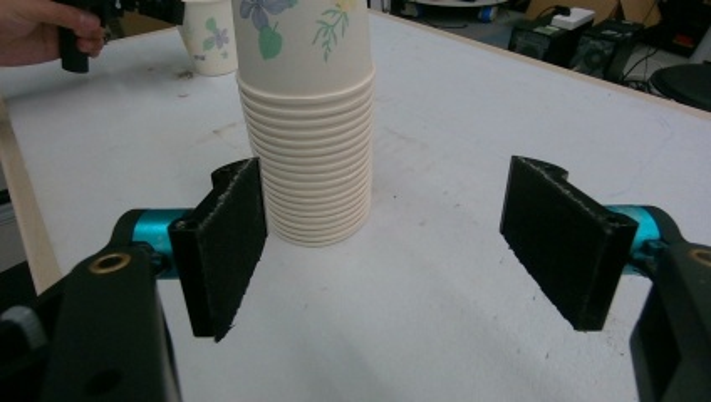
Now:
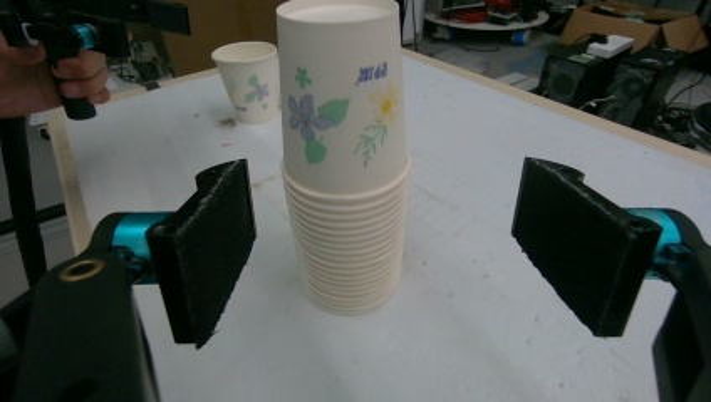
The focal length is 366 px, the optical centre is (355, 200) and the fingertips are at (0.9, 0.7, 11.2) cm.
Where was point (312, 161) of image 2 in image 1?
[267, 56]
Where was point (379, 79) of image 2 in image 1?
out of view
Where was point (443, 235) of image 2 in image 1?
[414, 170]
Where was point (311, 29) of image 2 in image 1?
out of view
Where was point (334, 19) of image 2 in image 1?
out of view
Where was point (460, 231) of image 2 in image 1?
[431, 167]
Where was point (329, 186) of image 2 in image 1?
[287, 86]
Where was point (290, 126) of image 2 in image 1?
[241, 15]
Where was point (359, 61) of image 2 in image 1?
out of view
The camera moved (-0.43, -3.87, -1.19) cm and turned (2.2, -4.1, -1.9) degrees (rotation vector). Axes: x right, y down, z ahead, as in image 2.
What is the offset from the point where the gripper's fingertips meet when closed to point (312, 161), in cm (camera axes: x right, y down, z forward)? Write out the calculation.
Match in image 1: (267, 56)
Lens distortion: small
With the camera's turn undone = (267, 56) rotated by (-2.2, 4.1, 1.9) degrees = (300, 72)
Shift in y = 72 − 161 = -89 px
Pixels from centre = 72 − 200 = -128 px
Depth = (focal length × move down − pixels from centre × move ahead) / shift = (366 × (-3.87) − (-128) × (-1.19)) / (-89) = (-1416.42 − 152.32) / (-89) = -1568.74 / (-89) = 17.6 cm
Right of the camera = (x − centre x) × depth / focal length = (312 − 355) × 17.6 / 366 = -2.1 cm
Down from the camera = (y − centre y) × depth / focal length = (161 − 200) × 17.6 / 366 = -1.9 cm
From the fingertips = (right, down, depth) − fingertips = (-2.1, -1.9, 17.6) − (0.9, 0.7, 11.2) = (-3.0, -2.6, 6.4) cm
Between the fingers? no
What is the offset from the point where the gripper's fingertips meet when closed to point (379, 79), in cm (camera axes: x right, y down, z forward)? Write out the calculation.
Match in image 1: out of view, so can't triangulate
Estimated depth ≈ 15.4 cm
Right of the camera = (x − centre x) × depth / focal length = (379 − 355) × 15.4 / 366 = 1.0 cm
Down from the camera = (y − centre y) × depth / focal length = (79 − 200) × 15.4 / 366 = -5.1 cm
From the fingertips = (right, down, depth) − fingertips = (1.0, -5.1, 15.4) − (0.9, 0.7, 11.2) = (0.1, -5.8, 4.2) cm
Between the fingers? no
